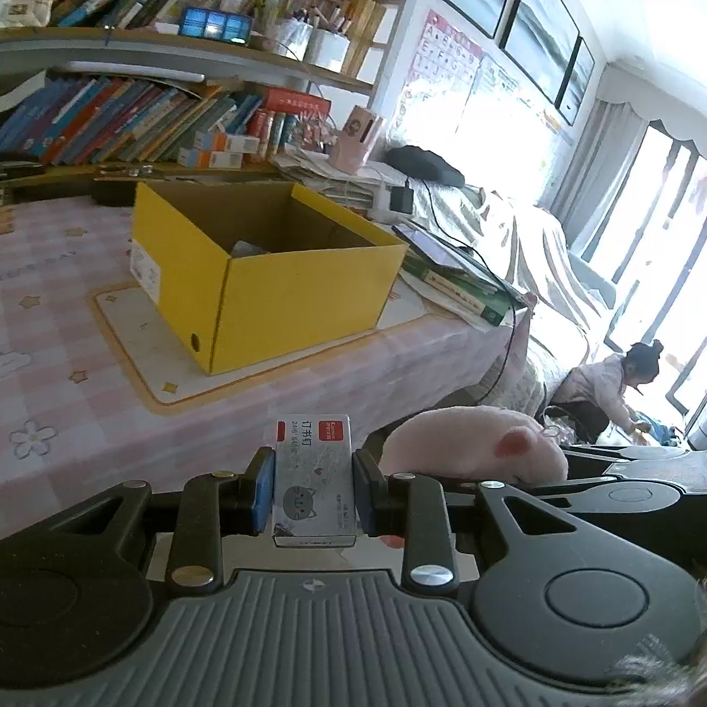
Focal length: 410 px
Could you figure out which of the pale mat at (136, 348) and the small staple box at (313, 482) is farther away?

pale mat

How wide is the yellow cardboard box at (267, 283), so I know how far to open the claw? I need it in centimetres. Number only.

29.7

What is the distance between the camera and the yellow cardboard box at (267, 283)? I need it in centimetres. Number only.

33.1

